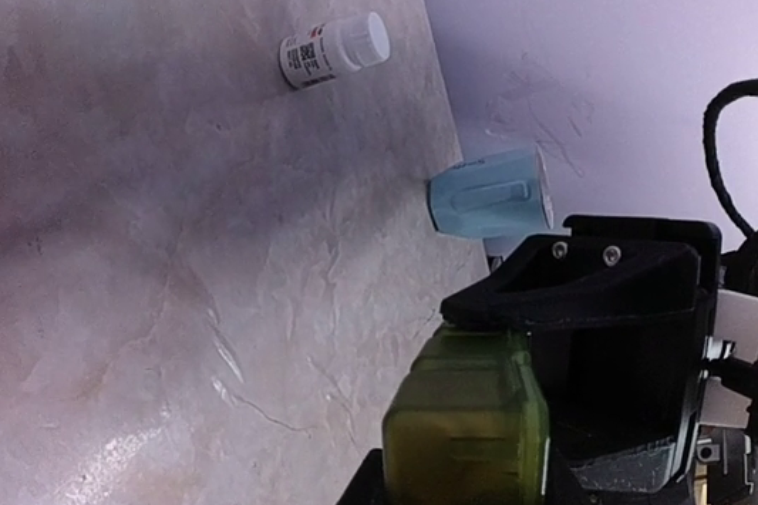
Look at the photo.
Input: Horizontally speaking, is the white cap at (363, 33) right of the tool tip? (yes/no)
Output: no
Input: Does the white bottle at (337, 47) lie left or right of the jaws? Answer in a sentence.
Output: Relative to the gripper, the white bottle at (337, 47) is on the left.
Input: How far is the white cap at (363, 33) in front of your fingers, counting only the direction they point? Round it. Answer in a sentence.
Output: The approach-axis offset between the TCP and the white cap at (363, 33) is 21 centimeters.
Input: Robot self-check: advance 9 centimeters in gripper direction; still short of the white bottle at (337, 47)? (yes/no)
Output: yes
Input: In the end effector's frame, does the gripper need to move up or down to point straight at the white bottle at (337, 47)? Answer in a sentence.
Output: In the gripper's frame, pointing straight at the white bottle at (337, 47) requires the gripper to move up.
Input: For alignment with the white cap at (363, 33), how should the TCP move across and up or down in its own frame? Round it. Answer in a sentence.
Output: The alignment correction needed for the white cap at (363, 33) in the gripper frame is 5 centimeters to the left and 7 centimeters up.
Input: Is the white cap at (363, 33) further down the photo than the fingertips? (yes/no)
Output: No.
